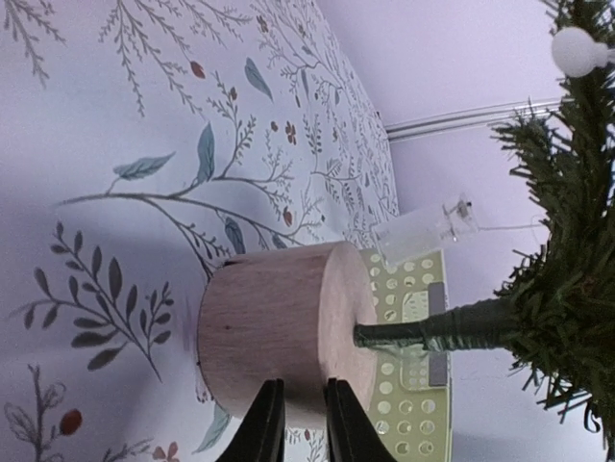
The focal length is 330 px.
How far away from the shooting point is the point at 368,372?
13.1 cm

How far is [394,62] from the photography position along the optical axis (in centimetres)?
49.7

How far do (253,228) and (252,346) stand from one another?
0.221 ft

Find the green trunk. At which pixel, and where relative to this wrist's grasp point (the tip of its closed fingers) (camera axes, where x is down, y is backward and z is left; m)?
(432, 328), offset (-0.015, -0.014, -0.045)

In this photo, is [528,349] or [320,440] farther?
[320,440]

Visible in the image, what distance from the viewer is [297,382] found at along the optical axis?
0.094 m

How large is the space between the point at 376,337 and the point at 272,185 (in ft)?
0.329

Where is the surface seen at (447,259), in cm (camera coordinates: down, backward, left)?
(7.0, -65.6, -30.6)

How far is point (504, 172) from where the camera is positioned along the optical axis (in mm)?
630

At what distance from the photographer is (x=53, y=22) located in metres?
0.065

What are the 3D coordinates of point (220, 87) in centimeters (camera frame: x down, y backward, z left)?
(-6.7, -14.5, 4.1)

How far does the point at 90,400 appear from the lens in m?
0.067

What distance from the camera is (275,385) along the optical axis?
8.5 cm

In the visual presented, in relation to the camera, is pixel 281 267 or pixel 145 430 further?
pixel 281 267

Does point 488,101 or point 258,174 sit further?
point 488,101

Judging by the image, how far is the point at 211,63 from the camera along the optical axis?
140 mm

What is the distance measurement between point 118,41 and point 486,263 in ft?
2.322
